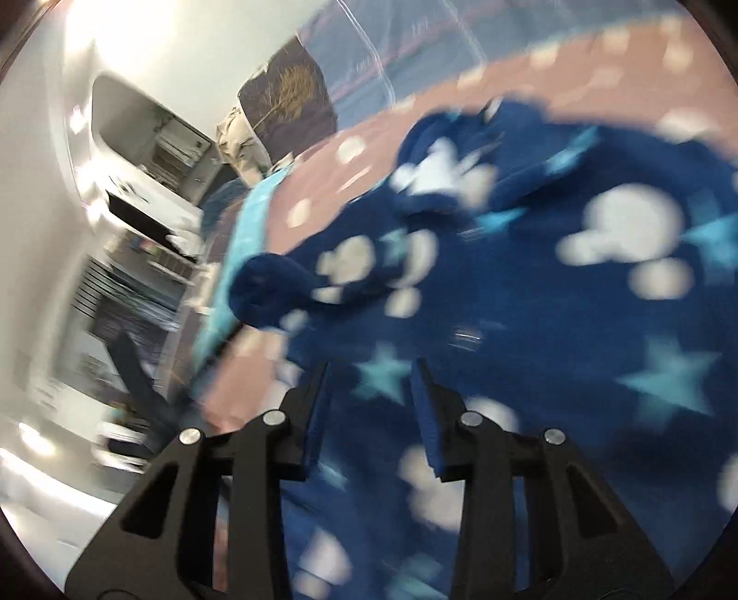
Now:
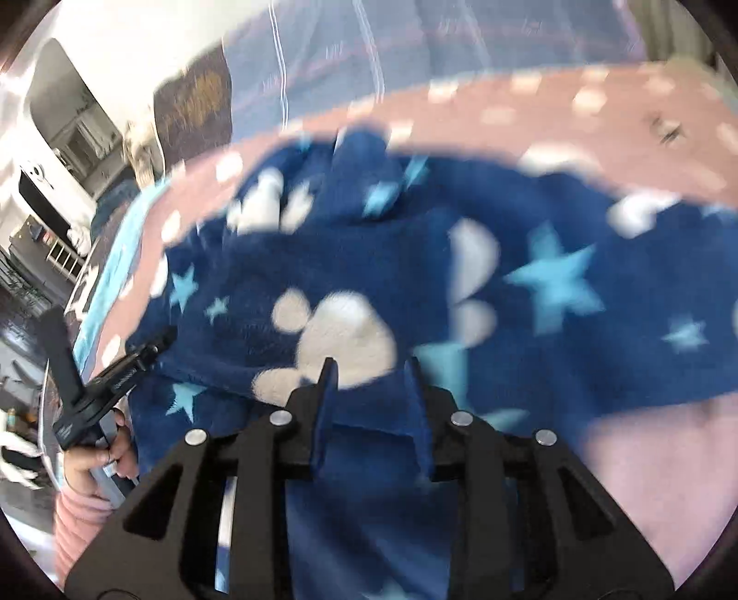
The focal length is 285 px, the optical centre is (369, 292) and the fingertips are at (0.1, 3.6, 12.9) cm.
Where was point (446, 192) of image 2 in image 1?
[609, 159]
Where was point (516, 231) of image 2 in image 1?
[681, 195]
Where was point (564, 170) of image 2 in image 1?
[698, 136]
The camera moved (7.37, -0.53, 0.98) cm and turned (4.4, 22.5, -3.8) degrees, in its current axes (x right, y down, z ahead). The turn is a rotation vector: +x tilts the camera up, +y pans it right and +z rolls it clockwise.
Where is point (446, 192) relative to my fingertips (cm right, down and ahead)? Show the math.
Match in image 1: (609, 159)
Lens distortion: too large to triangulate
Estimated depth ≈ 19.1 cm
Right of the camera ≈ 5.6 cm
Down from the camera ≈ -7.3 cm
Offset = (right, down, depth) − fingertips = (5.6, -7.3, 19.1) − (0.1, 3.6, 12.9) = (5.5, -10.9, 6.2) cm
Would the fingertips close on that exact spot? no
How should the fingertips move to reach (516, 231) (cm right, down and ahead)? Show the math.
Match in image 1: (681, 195)
Lens distortion: too large to triangulate
Estimated depth ≈ 15.5 cm
Right of the camera ≈ 9.1 cm
Down from the camera ≈ -3.8 cm
Offset = (right, down, depth) − fingertips = (9.1, -3.8, 15.5) − (0.1, 3.6, 12.9) = (9.0, -7.4, 2.6) cm
Would the fingertips close on that exact spot? no
